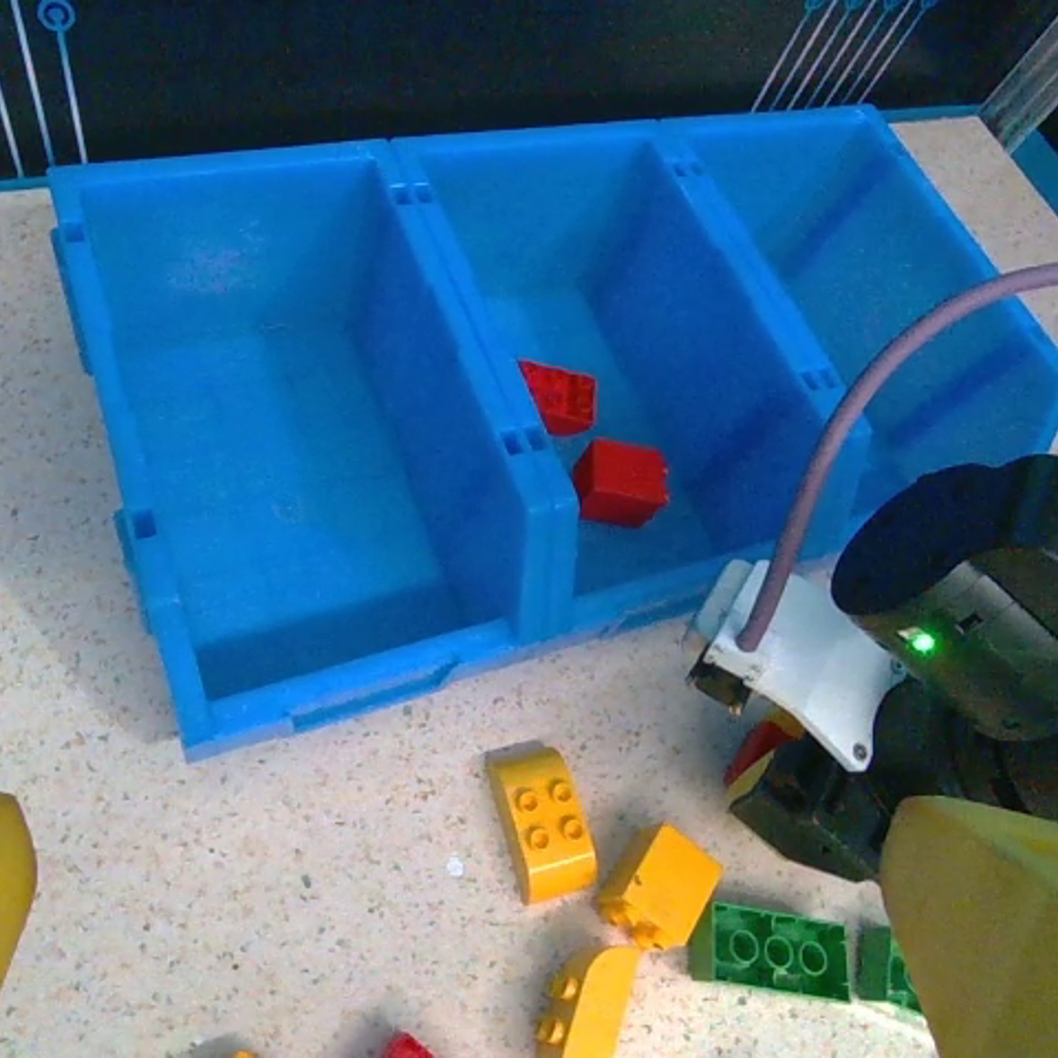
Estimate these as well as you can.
Starting at the green brick at [741, 946] in the picture, which direction, right or left, leads horizontally to the yellow brick at [536, 799]? Answer: left
If a vertical crop line were drawn between the yellow brick at [536, 799] and the green brick at [741, 946], which side, left or right, should you keep to retain the green brick at [741, 946]? Answer: right
